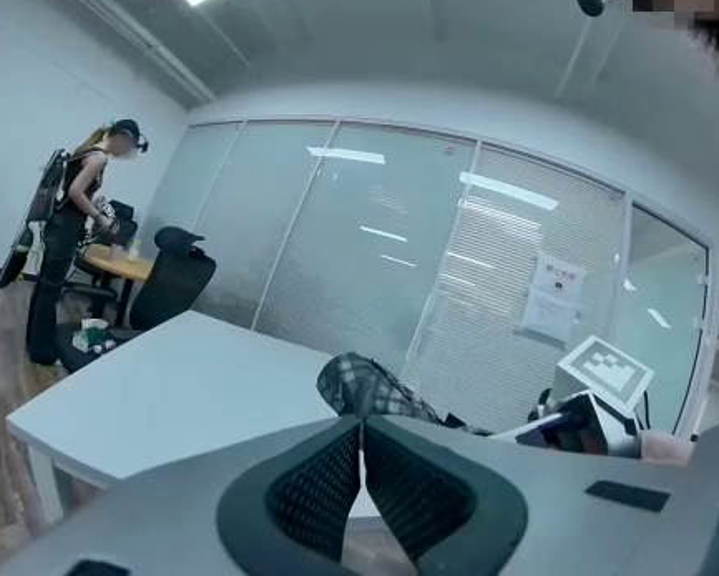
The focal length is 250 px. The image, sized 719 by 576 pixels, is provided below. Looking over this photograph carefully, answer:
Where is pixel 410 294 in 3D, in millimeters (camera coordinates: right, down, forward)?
(303, 39, 1457)

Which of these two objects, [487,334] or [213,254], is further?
[213,254]

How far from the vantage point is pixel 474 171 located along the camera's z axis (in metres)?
1.469

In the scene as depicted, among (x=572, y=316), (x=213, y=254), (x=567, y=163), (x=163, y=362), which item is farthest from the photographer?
(x=213, y=254)

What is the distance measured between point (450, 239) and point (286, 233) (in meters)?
1.117

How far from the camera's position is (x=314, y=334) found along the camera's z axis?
1569 mm

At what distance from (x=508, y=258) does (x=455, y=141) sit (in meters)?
0.880

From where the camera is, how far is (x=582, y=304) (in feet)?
3.859

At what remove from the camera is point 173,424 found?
1.151 feet

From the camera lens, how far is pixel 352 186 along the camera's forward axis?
65.73 inches

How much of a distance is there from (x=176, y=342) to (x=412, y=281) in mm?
1209

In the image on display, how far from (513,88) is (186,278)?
259.0 centimetres

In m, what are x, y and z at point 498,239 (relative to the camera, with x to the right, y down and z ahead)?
(0.826, -0.289, 1.368)

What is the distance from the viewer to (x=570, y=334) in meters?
1.171

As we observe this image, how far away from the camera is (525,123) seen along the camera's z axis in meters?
1.425

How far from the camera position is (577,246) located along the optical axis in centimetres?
123.0

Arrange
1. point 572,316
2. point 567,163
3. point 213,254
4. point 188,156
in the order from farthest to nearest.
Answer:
1. point 188,156
2. point 213,254
3. point 567,163
4. point 572,316

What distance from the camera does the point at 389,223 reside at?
1.561 metres

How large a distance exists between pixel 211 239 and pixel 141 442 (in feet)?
6.604

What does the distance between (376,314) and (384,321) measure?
64mm

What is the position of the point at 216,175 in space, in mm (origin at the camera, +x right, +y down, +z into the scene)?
(-1336, -1070, 2063)

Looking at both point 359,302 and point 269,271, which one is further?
point 269,271
